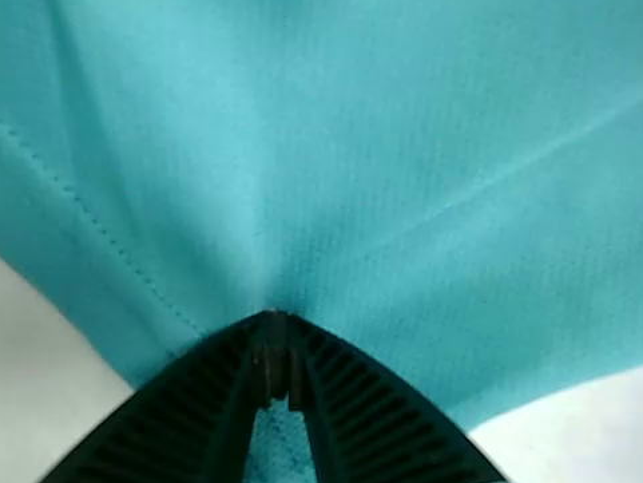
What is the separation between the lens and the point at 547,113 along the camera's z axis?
0.426ft

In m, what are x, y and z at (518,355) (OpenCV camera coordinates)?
(0.045, 0.026, 0.143)

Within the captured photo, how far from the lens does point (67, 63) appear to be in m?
0.114

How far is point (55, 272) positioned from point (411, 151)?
0.256 feet

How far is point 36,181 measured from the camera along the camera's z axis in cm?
12.0

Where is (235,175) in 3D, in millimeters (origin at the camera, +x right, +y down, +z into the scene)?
(-17, -13, 123)

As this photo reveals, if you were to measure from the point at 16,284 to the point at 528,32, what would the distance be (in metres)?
0.116

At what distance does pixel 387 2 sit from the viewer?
0.380 ft

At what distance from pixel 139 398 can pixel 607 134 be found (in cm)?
10.9

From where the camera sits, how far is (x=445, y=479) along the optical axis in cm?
8.5

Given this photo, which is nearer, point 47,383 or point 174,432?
point 174,432

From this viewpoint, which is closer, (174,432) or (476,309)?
(174,432)

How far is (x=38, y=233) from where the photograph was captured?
0.122m

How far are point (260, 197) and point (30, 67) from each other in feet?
0.164

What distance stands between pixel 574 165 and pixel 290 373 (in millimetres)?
76

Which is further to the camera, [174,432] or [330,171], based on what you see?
[330,171]

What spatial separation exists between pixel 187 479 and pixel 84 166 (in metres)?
0.067

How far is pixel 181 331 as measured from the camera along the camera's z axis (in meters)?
0.132

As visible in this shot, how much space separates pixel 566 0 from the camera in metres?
0.120

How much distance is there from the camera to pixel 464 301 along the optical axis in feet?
0.456

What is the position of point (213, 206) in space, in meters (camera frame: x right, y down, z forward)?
(-0.022, -0.007, 0.124)
